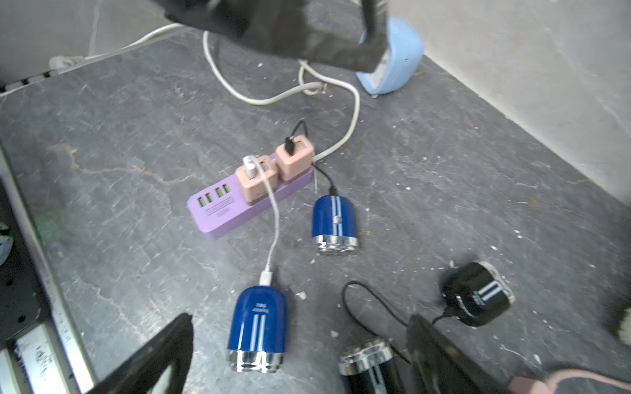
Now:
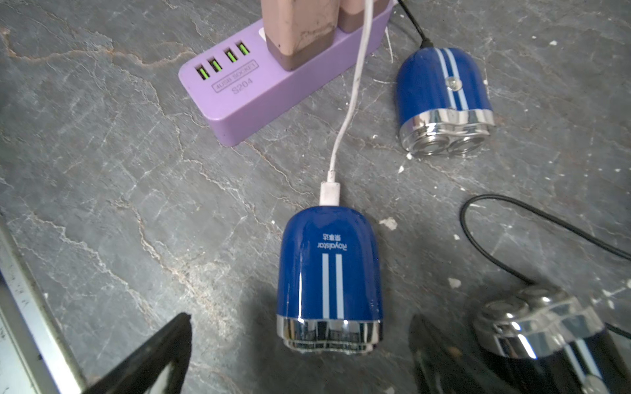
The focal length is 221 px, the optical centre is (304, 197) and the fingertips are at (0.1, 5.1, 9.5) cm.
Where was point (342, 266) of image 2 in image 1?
[264, 322]
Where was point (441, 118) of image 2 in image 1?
[328, 240]
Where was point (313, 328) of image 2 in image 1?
[244, 356]
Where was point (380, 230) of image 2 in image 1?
[295, 299]
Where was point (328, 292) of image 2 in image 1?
[255, 336]
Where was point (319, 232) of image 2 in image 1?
[254, 302]
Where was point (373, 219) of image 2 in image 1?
[292, 292]
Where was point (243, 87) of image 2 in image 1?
[223, 212]
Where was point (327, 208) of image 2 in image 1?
[262, 288]
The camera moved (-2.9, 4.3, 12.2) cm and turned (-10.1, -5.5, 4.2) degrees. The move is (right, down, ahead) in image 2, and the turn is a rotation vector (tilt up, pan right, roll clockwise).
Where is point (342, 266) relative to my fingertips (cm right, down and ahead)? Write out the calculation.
Match in image 1: (264, 322)
Lens distortion: small
With the camera's turn undone = (264, 322) rotated by (10.1, 5.5, -4.2) degrees = (295, 275)
Disparity in x = 295 − 342 = -47 px
Pixels from centre = 295 − 304 = -9 px
Depth = (focal length × move right − pixels from centre × move ahead) ÷ disparity = (221 × (-2.9) − (-9) × 12.2) ÷ (-47) = (-640.9 − (-109.8)) ÷ (-47) = -531.1 ÷ (-47) = 11.3 cm
Right of the camera ≈ 2.0 cm
Down from the camera ≈ 3.3 cm
From the fingertips = (right, down, depth) − fingertips = (2.0, 3.3, 11.3) − (0.1, 5.1, 9.5) = (1.9, -1.8, 1.8) cm
If I closed now, would that point be between the fingertips? no
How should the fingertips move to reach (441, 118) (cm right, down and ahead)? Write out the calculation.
Match in image 1: (328, 240)
Lens distortion: small
With the camera's turn undone = (328, 240) rotated by (10.1, 5.5, -4.2) degrees = (351, 198)
Disparity in x = 351 − 441 = -90 px
Pixels from centre = 351 − 304 = 47 px
Depth = (focal length × move right − pixels from centre × move ahead) ÷ disparity = (221 × (-2.9) − 47 × 12.2) ÷ (-90) = (-640.9 − 573.4) ÷ (-90) = -1214.3 ÷ (-90) = 13.5 cm
Right of the camera ≈ 8.5 cm
Down from the camera ≈ -4.5 cm
From the fingertips = (right, down, depth) − fingertips = (8.5, -4.5, 13.5) − (0.1, 5.1, 9.5) = (8.4, -9.6, 4.0) cm
If I closed now, would that point be between the fingertips? no
